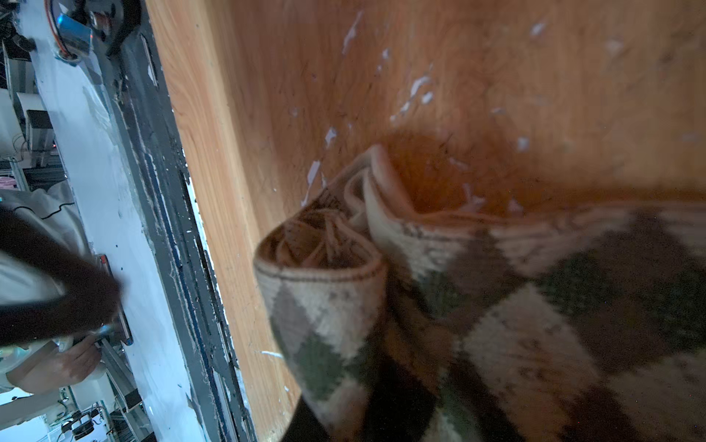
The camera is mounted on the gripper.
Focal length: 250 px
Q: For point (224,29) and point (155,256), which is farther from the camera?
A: point (155,256)
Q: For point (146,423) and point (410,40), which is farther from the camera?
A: point (146,423)
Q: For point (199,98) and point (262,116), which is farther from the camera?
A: point (199,98)
